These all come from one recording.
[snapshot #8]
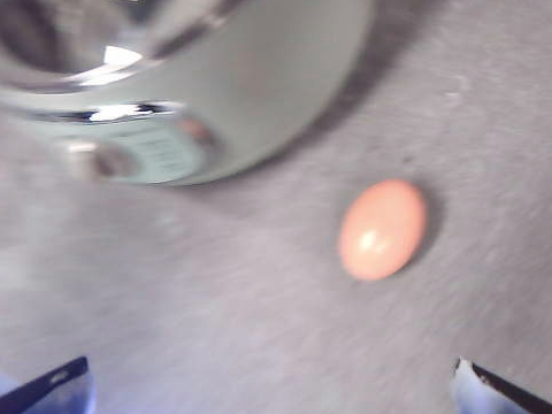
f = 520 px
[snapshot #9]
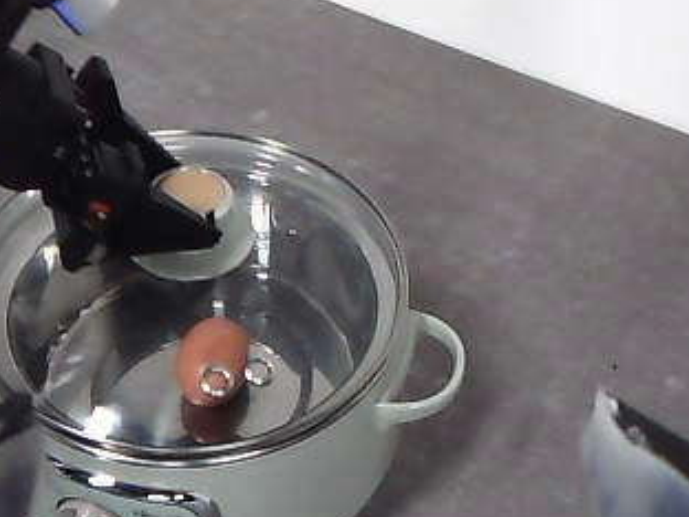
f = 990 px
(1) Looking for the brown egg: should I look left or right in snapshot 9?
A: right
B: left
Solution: B: left
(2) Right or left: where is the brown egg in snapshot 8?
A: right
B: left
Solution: A: right
